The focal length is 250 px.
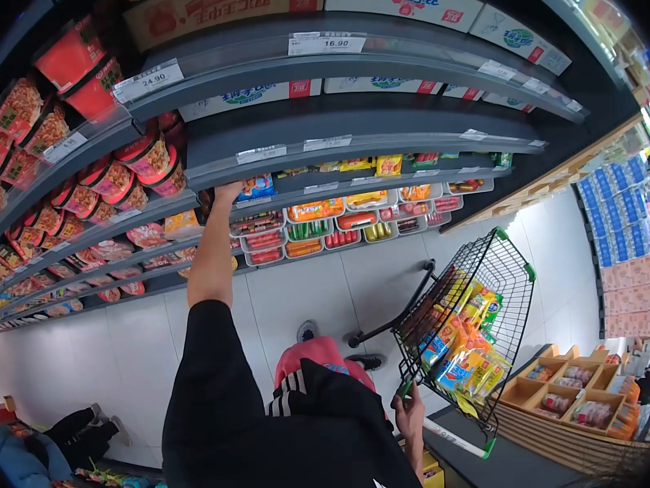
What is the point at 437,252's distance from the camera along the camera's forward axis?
160.2cm

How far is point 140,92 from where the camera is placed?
21.4cm

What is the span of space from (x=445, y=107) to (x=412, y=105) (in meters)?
0.12

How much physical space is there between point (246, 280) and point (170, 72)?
4.395 feet

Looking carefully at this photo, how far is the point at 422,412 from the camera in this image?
483mm

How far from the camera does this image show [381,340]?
55.27 inches

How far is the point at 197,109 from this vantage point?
46.8cm

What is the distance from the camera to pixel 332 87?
523 millimetres

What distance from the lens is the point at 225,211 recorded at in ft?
1.64

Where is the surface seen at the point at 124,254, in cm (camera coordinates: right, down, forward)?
(-72.0, 2.8, 68.9)

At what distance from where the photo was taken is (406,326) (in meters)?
1.04

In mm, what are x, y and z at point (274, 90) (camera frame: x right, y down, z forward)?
(-113, -352, 488)

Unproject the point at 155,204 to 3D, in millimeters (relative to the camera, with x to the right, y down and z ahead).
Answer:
(-414, -101, 511)

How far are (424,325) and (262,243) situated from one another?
77.6 cm

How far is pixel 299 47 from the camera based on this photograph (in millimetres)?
244
